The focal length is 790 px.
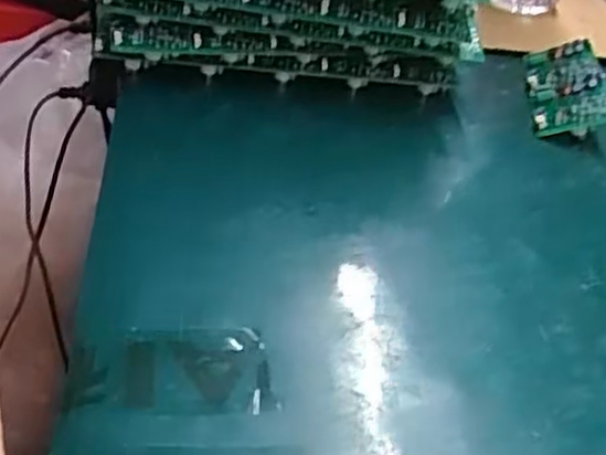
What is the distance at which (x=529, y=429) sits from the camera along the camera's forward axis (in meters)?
0.308

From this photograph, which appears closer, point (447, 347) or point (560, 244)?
point (447, 347)

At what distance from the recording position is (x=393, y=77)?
19.40 inches

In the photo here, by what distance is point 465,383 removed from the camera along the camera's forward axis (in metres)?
0.321

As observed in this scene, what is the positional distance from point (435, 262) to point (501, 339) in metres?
0.054

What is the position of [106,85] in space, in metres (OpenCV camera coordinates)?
(-0.176, -0.127, 0.693)

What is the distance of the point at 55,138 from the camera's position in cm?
71.0

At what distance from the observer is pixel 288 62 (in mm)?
482

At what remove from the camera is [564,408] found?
0.319 m

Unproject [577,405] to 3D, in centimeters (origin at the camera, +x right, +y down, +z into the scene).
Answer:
(11.0, 7.1, 32.1)

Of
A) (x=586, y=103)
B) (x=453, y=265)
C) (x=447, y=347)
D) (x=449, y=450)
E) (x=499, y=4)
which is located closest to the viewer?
(x=449, y=450)

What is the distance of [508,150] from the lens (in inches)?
18.42

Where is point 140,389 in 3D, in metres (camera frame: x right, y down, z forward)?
(-0.062, 0.062, 0.301)

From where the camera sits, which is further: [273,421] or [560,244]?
[560,244]

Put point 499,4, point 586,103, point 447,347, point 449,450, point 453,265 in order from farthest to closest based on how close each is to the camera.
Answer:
point 499,4
point 586,103
point 453,265
point 447,347
point 449,450

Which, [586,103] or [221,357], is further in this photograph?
[586,103]

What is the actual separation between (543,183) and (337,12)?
0.500 ft

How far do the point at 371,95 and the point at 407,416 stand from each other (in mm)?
252

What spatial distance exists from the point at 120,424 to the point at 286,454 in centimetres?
6.1

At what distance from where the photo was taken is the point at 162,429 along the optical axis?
289 millimetres

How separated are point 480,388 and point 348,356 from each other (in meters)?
0.054

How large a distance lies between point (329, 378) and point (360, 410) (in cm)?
1.9

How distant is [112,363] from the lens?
30.6 centimetres
